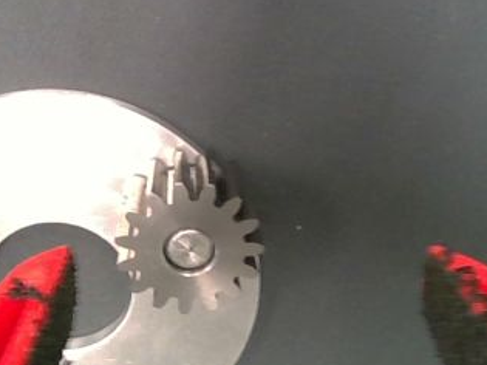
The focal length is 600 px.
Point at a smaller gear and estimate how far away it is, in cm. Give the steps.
Position in the image: (189, 246)
Opposite edges: (141, 193), (229, 294)
Apparent size = sqrt((229 - 141)^2 + (294 - 193)^2) = 134 px
Physical size: about 4.0 cm
Distance = focal length * physical size / apparent size = 600 * 4.0 / 134 = 17.9 cm
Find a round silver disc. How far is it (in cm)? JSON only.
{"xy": [67, 132], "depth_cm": 19.4}
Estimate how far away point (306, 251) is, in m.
0.216
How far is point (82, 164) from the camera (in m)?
0.197
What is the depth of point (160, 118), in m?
0.201
